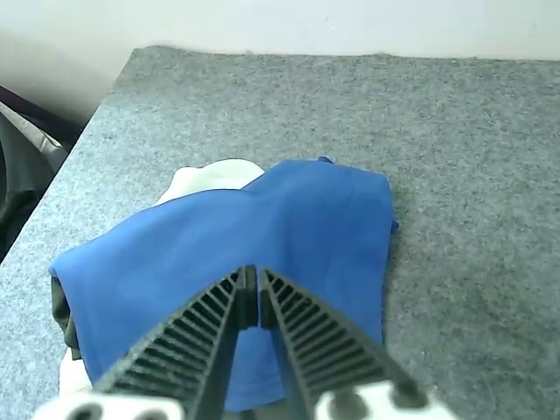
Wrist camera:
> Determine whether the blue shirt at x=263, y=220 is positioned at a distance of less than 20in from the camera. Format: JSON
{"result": true}
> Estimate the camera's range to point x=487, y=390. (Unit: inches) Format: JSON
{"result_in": 12.0}
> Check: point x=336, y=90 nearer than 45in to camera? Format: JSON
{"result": true}
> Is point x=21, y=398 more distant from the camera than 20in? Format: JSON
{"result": false}
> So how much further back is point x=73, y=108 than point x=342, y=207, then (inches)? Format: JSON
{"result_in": 17.9}
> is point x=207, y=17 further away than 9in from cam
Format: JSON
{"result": true}
